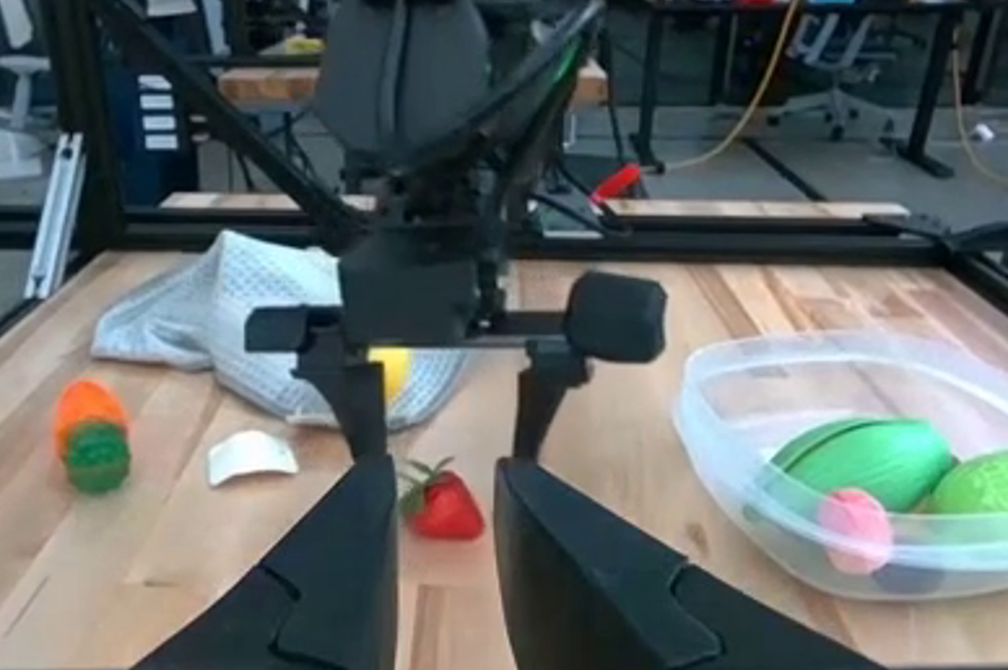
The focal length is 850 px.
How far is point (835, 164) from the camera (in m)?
3.756
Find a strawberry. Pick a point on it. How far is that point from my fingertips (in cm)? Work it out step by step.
Where the fingertips would meet: pixel (467, 494), depth ~ 10.9 cm
Strawberry: pixel (437, 505), depth ~ 39.1 cm
Forward = object depth - fingertip depth = 39.1 - 10.9 = 28.2 cm
Right of the fingertips ~ 1.4 cm
Down from the fingertips ~ 5.3 cm
Distance = sqrt(forward**2 + right**2 + down**2) = sqrt(28.2**2 + 1.4**2 + 5.3**2) = 28.7 cm
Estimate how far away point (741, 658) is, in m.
0.060
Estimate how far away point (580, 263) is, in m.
0.716
